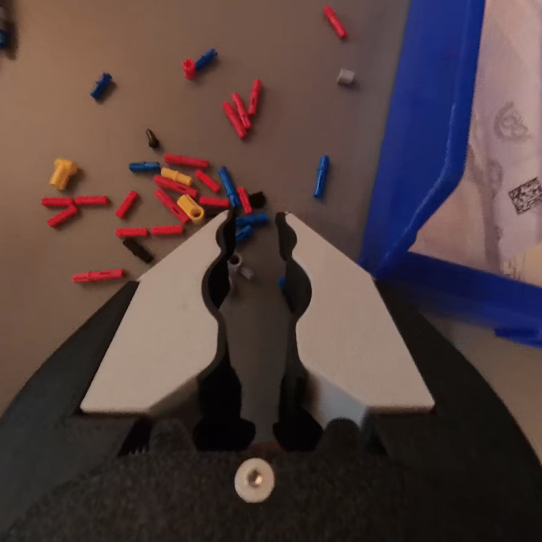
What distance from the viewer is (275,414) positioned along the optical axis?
6.20 inches

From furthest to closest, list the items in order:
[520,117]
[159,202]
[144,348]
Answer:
1. [159,202]
2. [520,117]
3. [144,348]

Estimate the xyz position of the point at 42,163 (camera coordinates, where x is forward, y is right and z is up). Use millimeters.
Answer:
(171, -121, 58)

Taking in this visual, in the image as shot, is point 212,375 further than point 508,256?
No

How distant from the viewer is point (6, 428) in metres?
0.061

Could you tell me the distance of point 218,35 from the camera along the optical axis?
19.4cm

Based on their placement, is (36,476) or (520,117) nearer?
(36,476)

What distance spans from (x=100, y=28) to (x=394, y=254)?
0.709ft

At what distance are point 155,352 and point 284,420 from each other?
101 mm

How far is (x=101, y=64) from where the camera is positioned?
0.184m

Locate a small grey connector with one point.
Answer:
[235,267]

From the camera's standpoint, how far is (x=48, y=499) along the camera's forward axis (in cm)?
4.9

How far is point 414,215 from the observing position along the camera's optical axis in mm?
87

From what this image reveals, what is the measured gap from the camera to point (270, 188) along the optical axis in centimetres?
17.8

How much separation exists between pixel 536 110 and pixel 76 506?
177 mm

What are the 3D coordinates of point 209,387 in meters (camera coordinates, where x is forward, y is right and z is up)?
(0.072, -0.013, -0.024)

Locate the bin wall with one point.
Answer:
[419, 111]

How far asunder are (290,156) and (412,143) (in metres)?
0.083

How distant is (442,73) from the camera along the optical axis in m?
0.093
